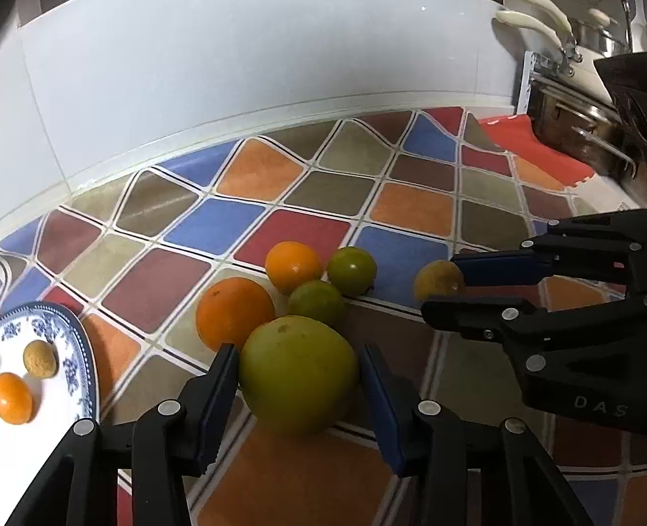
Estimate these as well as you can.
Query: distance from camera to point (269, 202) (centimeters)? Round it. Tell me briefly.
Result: Point (269, 202) lies at roughly 26 centimeters from the camera.
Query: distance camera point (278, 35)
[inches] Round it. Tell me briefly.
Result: From where the picture was taken, point (278, 35) is about 10 inches away.
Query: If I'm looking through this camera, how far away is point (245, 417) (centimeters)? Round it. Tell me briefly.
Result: From the lens, point (245, 417) is about 13 centimeters away.
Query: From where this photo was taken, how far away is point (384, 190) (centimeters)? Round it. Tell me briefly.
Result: In this image, the depth of point (384, 190) is roughly 27 centimeters.
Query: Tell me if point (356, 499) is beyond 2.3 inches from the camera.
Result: Yep
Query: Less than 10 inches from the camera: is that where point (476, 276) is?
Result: Yep
